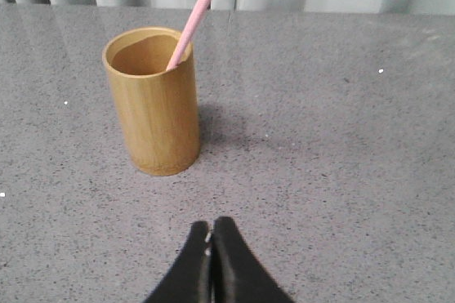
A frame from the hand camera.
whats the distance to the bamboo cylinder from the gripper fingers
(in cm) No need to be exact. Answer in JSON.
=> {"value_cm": 24}
